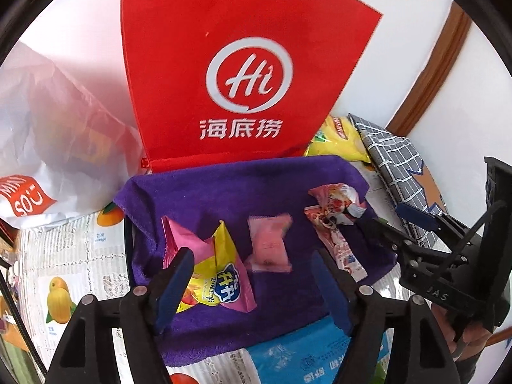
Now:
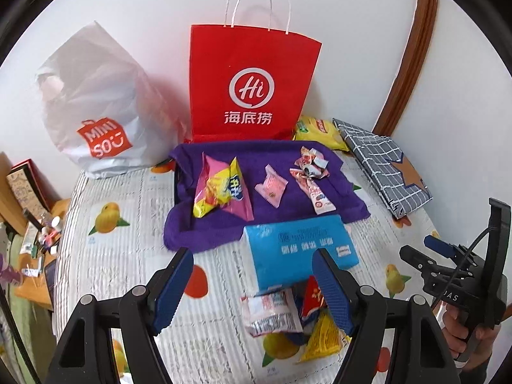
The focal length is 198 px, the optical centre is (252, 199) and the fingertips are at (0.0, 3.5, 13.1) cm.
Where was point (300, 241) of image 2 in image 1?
[329, 361]
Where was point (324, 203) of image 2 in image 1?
[354, 270]
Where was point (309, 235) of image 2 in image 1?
[341, 348]
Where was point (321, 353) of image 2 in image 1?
out of view
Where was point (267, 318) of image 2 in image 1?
out of view
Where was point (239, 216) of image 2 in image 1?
[234, 309]
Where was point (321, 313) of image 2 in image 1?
out of view
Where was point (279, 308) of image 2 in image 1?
out of view
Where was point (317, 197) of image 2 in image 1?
[345, 260]
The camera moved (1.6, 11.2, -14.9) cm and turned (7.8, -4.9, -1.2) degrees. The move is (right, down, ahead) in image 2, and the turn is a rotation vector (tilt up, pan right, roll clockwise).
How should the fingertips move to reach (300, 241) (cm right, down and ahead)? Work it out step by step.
In image 1: (329, 361)
Lens distortion: too large to triangulate
Depth by eye ≈ 24.9 cm
Right of the camera ≈ 6.3 cm
Down from the camera ≈ 5.6 cm
Offset = (right, down, depth) − fingertips = (6.3, 5.6, 24.9) − (0.0, 3.5, 13.1) = (6.3, 2.1, 11.8) cm
Is that point where the fingertips would close? no
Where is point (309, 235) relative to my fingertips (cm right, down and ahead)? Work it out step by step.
In image 1: (341, 348)
Lens distortion: too large to triangulate
Depth by eye ≈ 25.6 cm
Right of the camera ≈ 7.7 cm
Down from the camera ≈ 4.9 cm
Offset = (right, down, depth) − fingertips = (7.7, 4.9, 25.6) − (0.0, 3.5, 13.1) = (7.7, 1.4, 12.5) cm
Is that point where the fingertips would close? no
